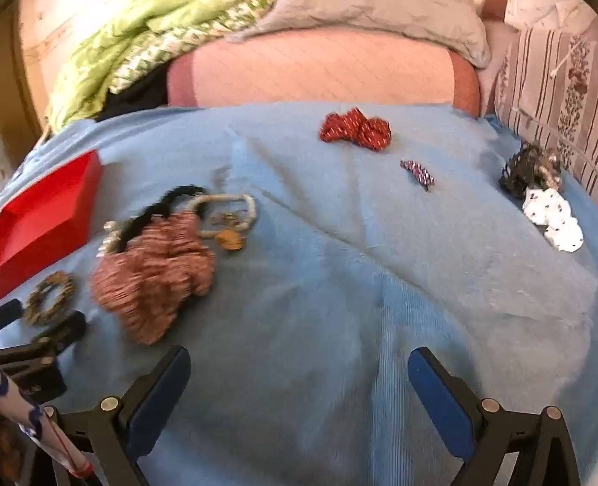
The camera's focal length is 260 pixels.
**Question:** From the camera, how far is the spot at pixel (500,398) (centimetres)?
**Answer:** Estimated at 9.0 centimetres.

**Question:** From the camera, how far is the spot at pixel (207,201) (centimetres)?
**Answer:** Estimated at 22.9 centimetres.

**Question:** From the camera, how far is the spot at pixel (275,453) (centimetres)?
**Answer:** Estimated at 8.5 centimetres.

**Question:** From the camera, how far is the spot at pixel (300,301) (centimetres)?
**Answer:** Estimated at 14.8 centimetres.

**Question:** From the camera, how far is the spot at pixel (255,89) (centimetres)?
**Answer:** Estimated at 49.0 centimetres.

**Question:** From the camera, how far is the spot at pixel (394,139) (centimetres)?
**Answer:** Estimated at 33.9 centimetres.

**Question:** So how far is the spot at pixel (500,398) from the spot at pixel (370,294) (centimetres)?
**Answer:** Best guess: 10.2 centimetres.

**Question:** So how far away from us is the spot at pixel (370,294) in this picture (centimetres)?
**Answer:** Around 14.9 centimetres.

